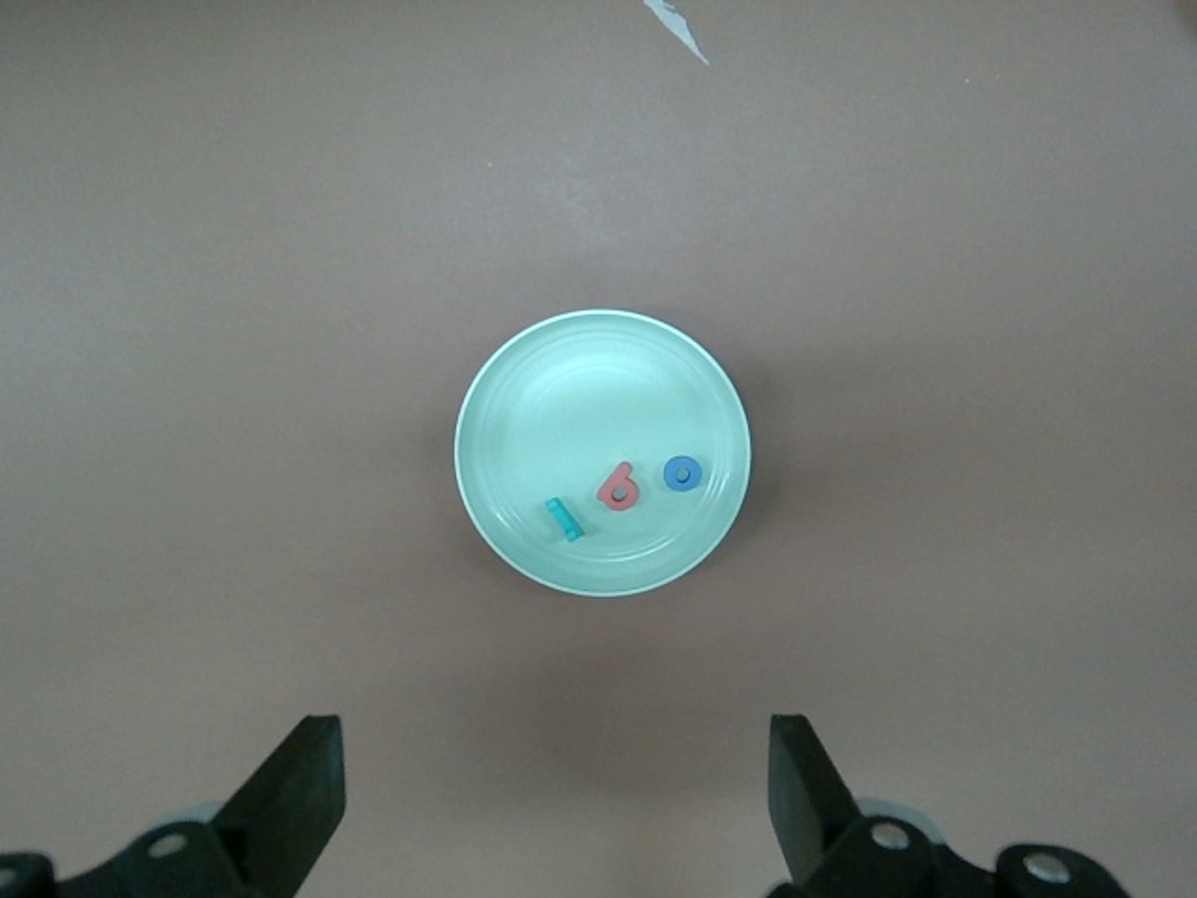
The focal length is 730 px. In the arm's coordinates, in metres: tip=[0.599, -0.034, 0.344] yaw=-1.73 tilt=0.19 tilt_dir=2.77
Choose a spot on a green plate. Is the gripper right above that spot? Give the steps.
Green plate: at (595, 391)
Going straight down, the gripper lands at: (608, 412)
Offset right in the picture: about -0.009 m
Offset up in the picture: about 0.014 m
Picture right, in the arm's axes = (cos(yaw), sin(yaw)) = (cos(-1.73), sin(-1.73)) = (-0.159, -0.987)
Picture up, in the arm's axes = (-sin(yaw), cos(yaw)) = (0.987, -0.159)
Move = offset right * picture right + offset up * picture up = -0.009 * (-0.159, -0.987) + 0.014 * (0.987, -0.159) = (0.015, 0.007) m
New position = tip + move = (0.599, -0.034) + (0.015, 0.007) = (0.614, -0.027) m
Distance to move = sqrt(0.015^2 + 0.007^2) = 0.017 m
Lined up (within 0.02 m)? 0.017 < 0.02, so yes
